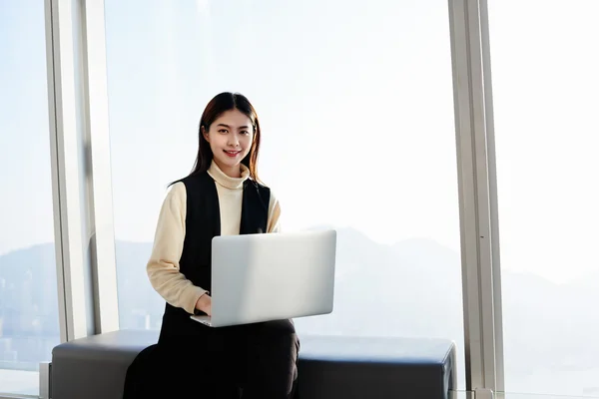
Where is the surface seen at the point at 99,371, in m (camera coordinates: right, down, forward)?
(-0.67, 0.57, 2.45)

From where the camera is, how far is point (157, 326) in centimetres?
296

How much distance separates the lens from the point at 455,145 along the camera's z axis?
2.39m

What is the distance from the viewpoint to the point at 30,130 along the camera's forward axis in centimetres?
302

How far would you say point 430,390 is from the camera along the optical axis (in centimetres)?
210

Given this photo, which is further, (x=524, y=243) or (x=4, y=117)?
(x=4, y=117)

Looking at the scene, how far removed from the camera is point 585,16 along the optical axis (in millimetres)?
2287

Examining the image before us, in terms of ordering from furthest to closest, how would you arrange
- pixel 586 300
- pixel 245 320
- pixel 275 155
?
pixel 275 155, pixel 586 300, pixel 245 320

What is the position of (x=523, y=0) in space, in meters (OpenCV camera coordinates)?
(0.72, -0.64, 2.36)

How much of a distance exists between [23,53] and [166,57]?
608mm

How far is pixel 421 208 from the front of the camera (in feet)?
8.27

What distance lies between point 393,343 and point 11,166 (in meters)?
1.76

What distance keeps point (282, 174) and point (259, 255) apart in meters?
0.88

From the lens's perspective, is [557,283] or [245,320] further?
[557,283]

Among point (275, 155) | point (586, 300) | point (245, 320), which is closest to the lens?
point (245, 320)

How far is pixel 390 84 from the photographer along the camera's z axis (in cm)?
257

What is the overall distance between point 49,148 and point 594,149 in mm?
2049

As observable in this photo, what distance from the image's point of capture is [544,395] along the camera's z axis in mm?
2305

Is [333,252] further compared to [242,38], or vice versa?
[242,38]

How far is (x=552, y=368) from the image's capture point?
2348mm

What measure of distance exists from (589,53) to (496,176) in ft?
1.54

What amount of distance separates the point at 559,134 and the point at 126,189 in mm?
1680

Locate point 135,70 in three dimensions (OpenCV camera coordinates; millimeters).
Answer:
(-664, -523, 2973)
